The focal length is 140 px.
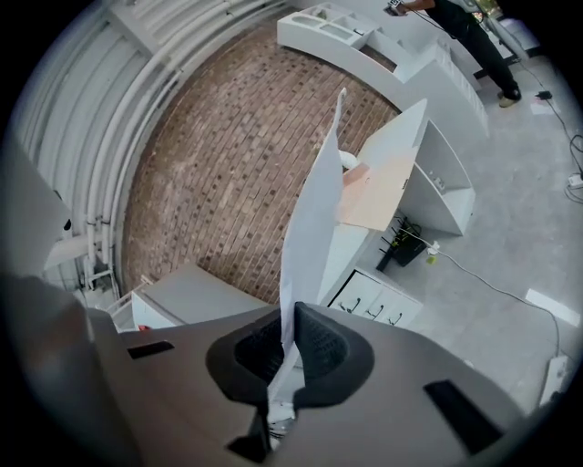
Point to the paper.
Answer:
(313,214)

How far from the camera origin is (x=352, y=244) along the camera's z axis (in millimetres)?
497

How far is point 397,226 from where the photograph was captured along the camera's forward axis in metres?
1.072

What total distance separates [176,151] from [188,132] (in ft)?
0.651

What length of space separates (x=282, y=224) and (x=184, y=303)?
863 millimetres

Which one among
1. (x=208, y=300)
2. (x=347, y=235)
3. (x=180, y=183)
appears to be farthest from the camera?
(x=180, y=183)

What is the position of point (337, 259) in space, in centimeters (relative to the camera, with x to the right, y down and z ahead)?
(17.5, 9.3, 54.8)

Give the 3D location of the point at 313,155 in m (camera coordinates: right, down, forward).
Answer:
(0.147, -0.629, 0.975)

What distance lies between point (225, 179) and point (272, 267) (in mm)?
808

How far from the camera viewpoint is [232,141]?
0.912 m

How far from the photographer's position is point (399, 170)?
39.1 cm

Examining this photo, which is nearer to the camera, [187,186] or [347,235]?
[347,235]

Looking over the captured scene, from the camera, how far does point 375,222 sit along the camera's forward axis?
41.1cm

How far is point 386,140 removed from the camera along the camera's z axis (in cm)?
58.1

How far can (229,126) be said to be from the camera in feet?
2.896

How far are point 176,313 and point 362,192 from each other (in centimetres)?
117.1

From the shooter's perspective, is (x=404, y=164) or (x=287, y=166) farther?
(x=287, y=166)

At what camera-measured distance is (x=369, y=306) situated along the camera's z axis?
0.584 m
